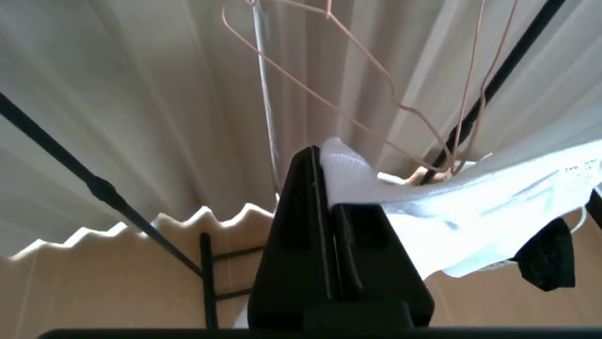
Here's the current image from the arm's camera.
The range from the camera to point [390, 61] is 81 cm.
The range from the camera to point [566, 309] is 121 cm.
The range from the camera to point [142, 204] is 124 cm.
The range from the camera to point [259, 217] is 143 cm.
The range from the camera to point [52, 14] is 54 cm.
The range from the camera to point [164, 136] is 88 cm.
